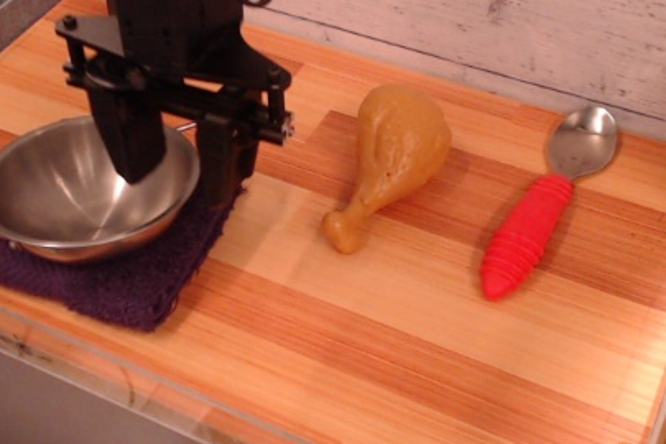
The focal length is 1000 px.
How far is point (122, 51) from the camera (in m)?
0.385
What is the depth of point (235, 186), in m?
0.419
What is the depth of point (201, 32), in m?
0.378
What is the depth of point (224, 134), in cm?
38.0
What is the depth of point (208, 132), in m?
0.383
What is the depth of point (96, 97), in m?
0.401
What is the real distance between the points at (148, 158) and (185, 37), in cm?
8.1
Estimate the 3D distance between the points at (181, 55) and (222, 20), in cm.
2.9
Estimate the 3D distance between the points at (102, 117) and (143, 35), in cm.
5.0
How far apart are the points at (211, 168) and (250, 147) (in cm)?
2.4
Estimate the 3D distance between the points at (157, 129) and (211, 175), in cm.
4.9
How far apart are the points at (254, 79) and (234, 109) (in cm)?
1.7
